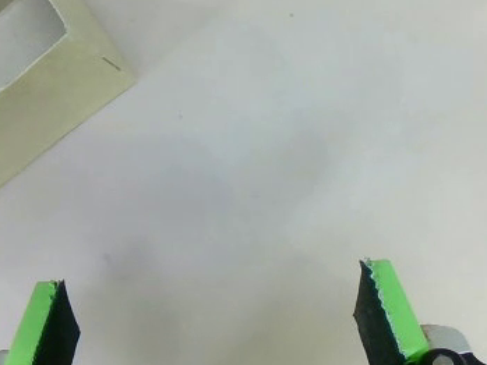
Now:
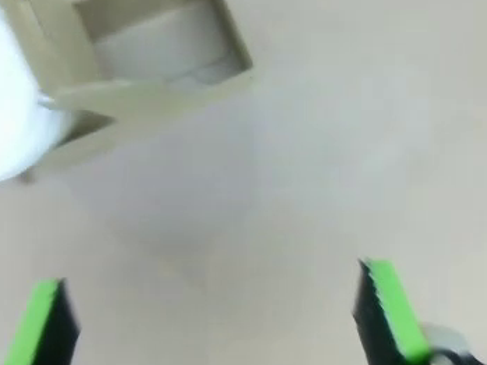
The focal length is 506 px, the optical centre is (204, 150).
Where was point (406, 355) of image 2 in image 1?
on the gripper
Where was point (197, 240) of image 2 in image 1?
[112, 332]
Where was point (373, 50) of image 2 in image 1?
out of view
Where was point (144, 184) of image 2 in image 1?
[21, 263]
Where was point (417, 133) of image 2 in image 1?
[423, 86]
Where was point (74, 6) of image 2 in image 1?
out of view
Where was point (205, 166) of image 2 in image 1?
[97, 219]
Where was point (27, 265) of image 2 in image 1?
out of view
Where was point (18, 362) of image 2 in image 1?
on the gripper
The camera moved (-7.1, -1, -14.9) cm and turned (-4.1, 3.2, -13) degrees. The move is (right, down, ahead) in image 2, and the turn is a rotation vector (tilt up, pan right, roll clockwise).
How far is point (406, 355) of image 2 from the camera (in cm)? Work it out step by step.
In image 1: it moves with the camera, so can't triangulate
Depth by eye ≈ 9.7 cm
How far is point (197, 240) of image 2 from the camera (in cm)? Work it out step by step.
In image 1: (112, 332)
Lens distortion: too large to triangulate
Depth by eye ≈ 39.2 cm
